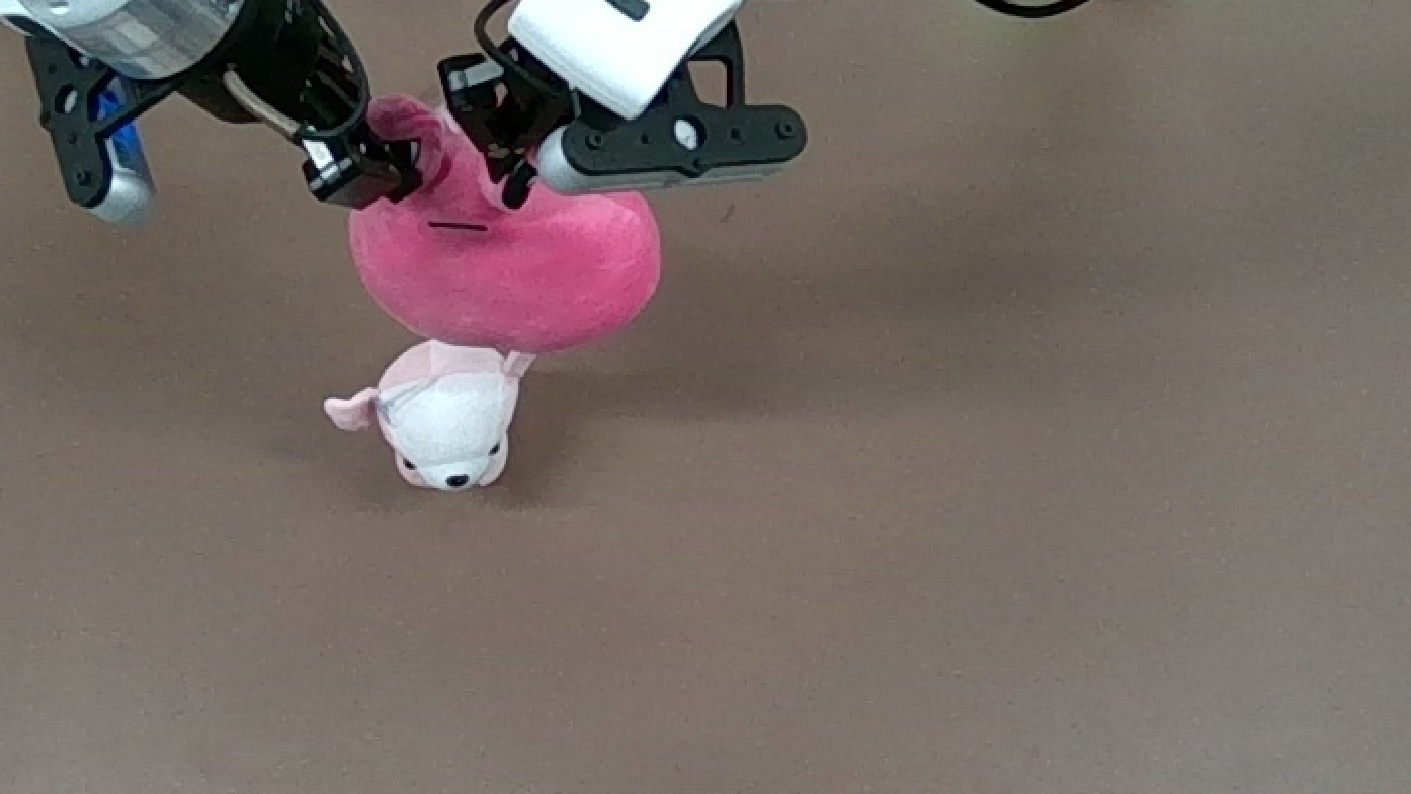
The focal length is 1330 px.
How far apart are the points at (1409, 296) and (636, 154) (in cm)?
93.3
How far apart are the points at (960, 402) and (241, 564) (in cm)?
61.5
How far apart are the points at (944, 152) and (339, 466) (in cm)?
61.0
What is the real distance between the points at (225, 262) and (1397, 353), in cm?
101.6
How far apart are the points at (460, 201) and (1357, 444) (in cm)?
81.6
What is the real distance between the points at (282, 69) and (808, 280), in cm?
65.8
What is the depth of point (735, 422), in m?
1.124
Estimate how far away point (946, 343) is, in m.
1.150
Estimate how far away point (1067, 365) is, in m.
1.139
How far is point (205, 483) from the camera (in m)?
1.122
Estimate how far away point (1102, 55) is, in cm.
124.3
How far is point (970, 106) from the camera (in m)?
1.234
